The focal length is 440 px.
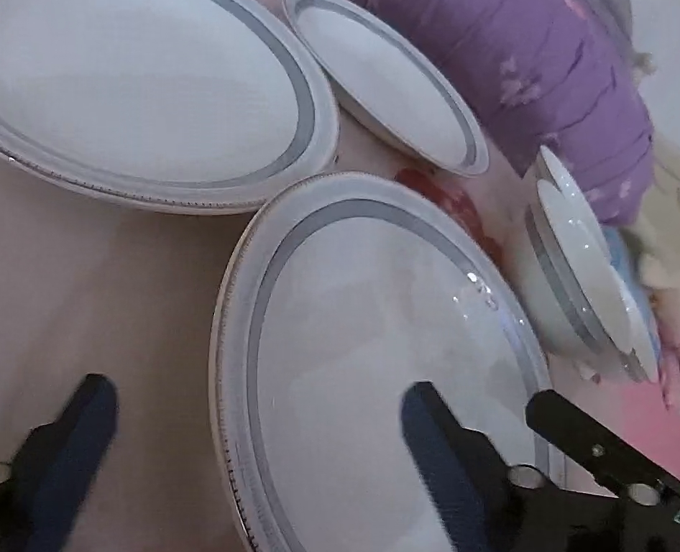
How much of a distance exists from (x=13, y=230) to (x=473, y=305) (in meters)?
0.208

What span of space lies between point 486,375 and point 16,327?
0.208 m

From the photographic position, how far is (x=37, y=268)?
118mm

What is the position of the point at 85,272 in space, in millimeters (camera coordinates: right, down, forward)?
(-79, -1, 128)

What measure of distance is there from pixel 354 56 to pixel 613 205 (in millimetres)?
611

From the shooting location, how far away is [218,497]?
123 millimetres

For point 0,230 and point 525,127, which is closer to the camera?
point 0,230

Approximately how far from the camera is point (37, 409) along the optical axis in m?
0.100

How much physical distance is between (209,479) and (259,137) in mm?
155

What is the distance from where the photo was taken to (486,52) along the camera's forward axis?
1.983 feet

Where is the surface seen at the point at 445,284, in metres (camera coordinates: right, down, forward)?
(0.053, 0.005, 0.227)

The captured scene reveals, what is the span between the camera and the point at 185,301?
14.8 cm

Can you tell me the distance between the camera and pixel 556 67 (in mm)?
607

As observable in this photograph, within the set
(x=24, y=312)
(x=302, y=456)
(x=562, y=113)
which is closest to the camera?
(x=24, y=312)

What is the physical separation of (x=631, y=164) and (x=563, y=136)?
16.3 cm

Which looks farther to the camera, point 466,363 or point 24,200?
point 466,363

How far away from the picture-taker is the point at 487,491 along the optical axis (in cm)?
7.5

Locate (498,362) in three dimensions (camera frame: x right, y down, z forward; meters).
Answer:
(0.085, 0.045, 0.230)

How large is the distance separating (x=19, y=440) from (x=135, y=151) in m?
0.116

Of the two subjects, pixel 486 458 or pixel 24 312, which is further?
pixel 24 312

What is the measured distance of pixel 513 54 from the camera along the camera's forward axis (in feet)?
1.965

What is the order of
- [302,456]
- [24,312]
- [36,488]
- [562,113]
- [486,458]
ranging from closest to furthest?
[36,488] → [486,458] → [24,312] → [302,456] → [562,113]

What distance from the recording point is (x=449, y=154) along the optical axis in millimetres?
403
